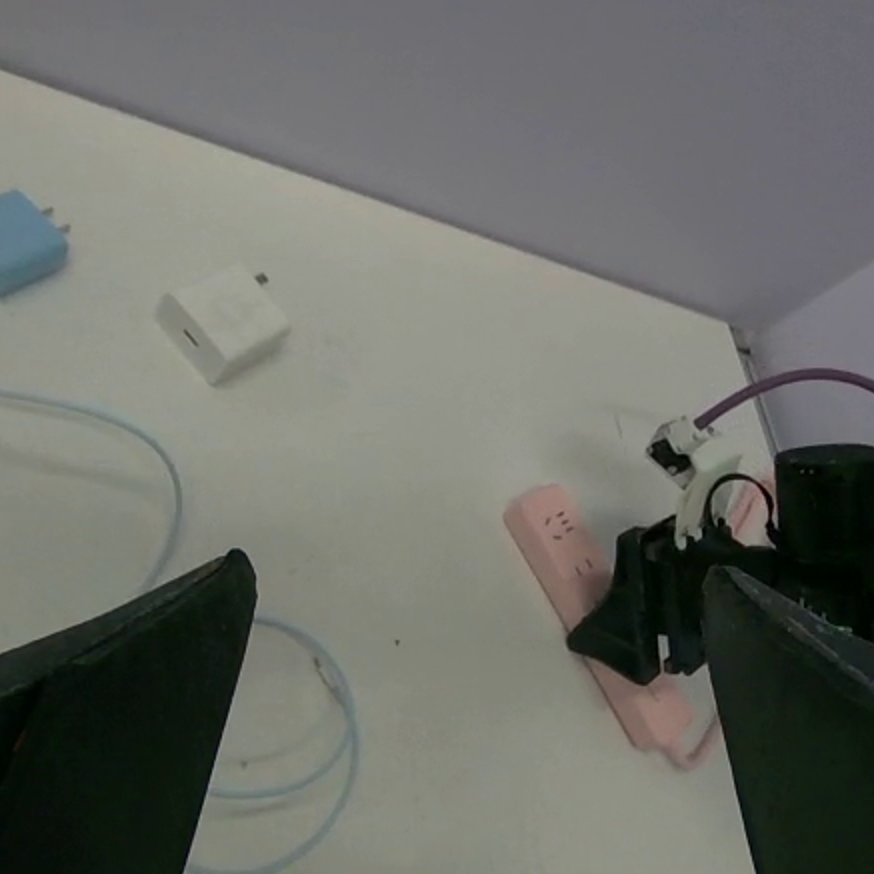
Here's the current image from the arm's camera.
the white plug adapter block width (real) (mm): 62
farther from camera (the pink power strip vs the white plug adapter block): pink power strip
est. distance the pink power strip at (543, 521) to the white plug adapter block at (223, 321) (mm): 259
